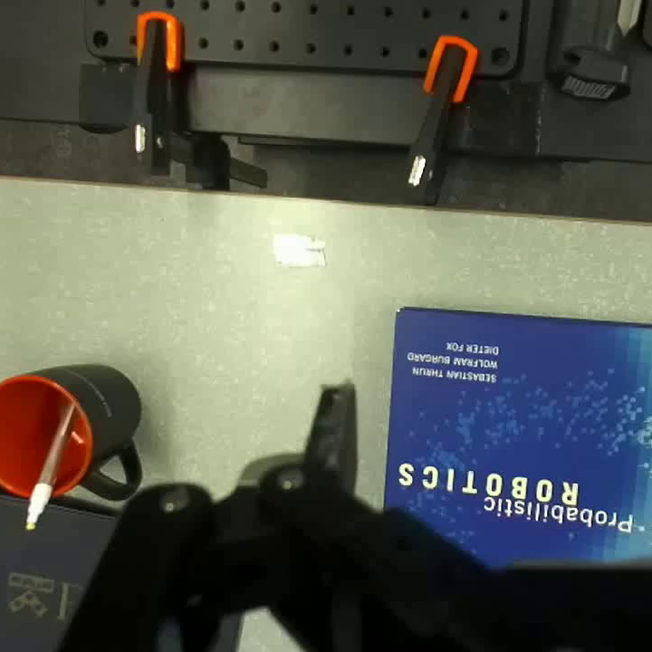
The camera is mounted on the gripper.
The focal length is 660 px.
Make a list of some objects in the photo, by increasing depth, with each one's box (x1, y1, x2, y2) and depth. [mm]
1. black orange clamp: [407, 35, 479, 206]; 427 mm
2. white marker: [25, 403, 75, 531]; 456 mm
3. black orange clamp: [131, 12, 267, 190]; 457 mm
4. white tape piece: [273, 235, 326, 267]; 508 mm

